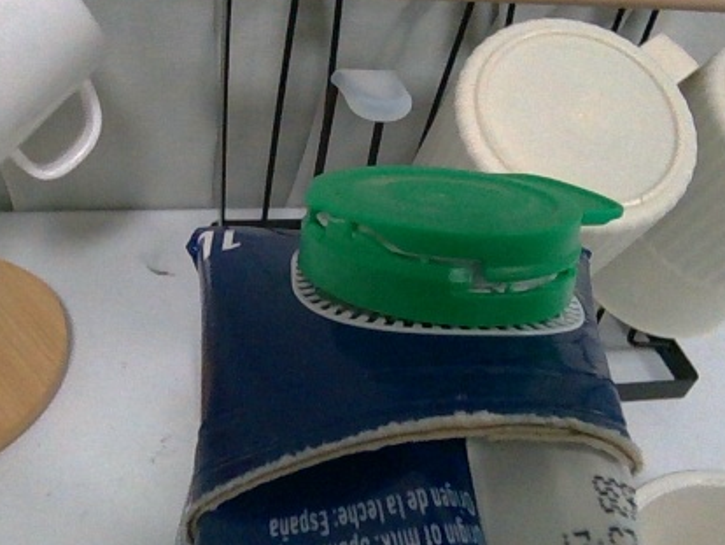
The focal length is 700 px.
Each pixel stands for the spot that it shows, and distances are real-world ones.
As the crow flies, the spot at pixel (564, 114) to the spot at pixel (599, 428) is 6.2 in.
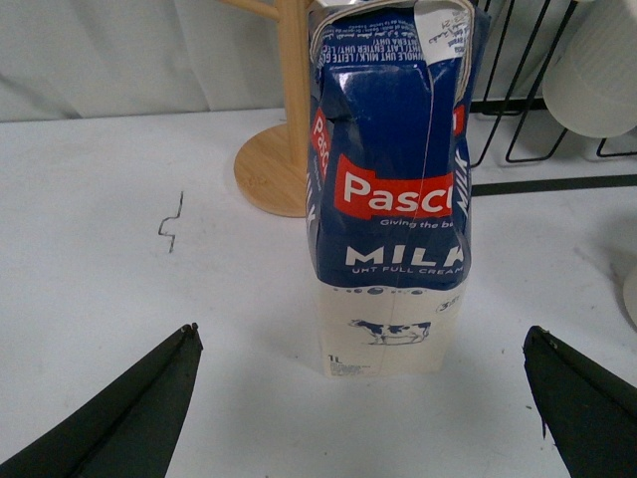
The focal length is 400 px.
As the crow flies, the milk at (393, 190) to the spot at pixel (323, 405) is 6.6 in.
